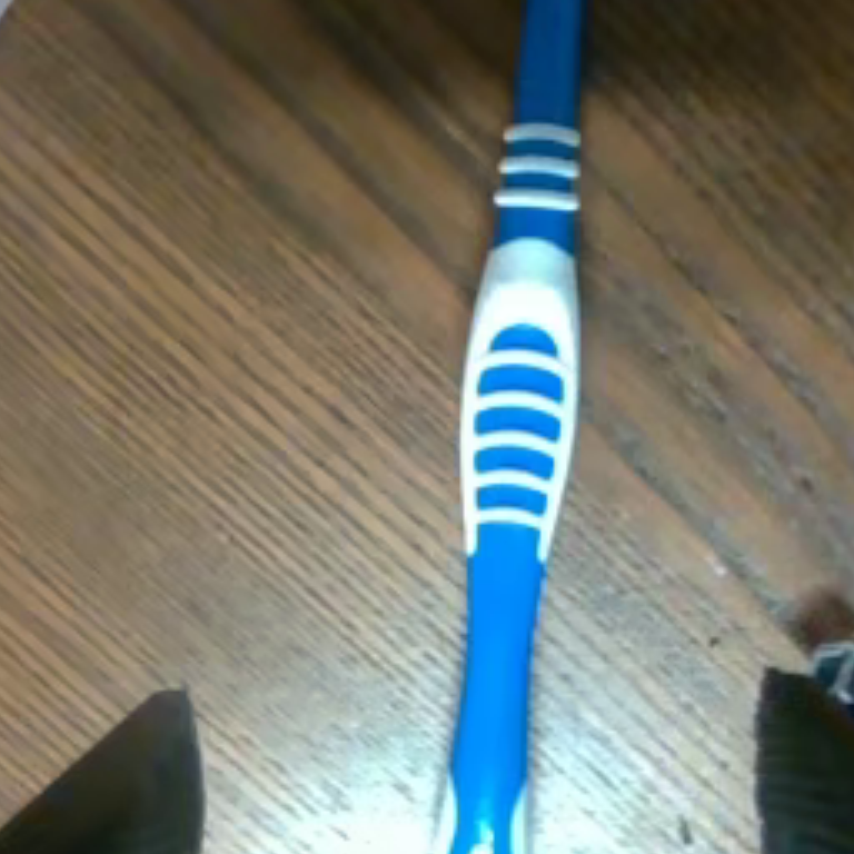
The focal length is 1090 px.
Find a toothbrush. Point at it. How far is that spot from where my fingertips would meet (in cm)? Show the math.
Where the fingertips would meet: pixel (434, 751), depth ≈ 9.5 cm
Toothbrush: pixel (518, 368), depth ≈ 12.1 cm
Forward = object depth - fingertip depth = 12.1 - 9.5 = 2.6 cm
Right of the fingertips ≈ 0.9 cm
Down from the fingertips ≈ -3.3 cm
Distance = √(forward² + right² + down²) = √(2.6² + 0.9² + (-3.3)²) = 4.3 cm
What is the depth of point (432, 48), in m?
0.13
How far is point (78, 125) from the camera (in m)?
0.13
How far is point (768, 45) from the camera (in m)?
0.12
